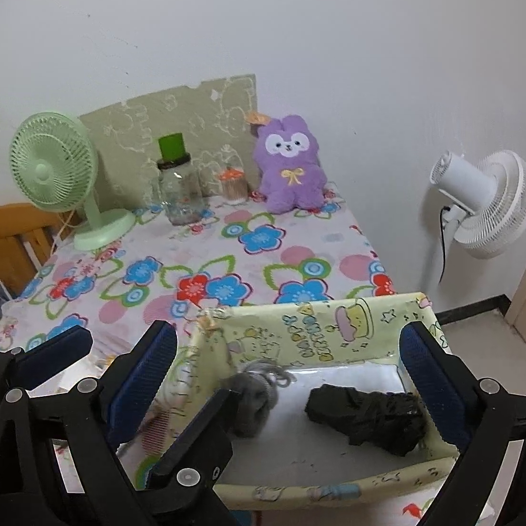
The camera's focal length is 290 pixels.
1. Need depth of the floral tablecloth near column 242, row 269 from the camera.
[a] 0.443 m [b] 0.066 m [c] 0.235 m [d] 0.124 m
[a]
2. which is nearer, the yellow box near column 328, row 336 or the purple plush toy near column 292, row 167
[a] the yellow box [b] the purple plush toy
[a]
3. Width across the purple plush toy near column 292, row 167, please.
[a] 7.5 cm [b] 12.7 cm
[b]
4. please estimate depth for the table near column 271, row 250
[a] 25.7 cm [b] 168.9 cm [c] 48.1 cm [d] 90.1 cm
[c]
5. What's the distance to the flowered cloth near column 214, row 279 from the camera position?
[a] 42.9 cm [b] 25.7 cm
[a]
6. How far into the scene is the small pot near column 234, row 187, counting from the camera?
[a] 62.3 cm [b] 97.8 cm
[a]
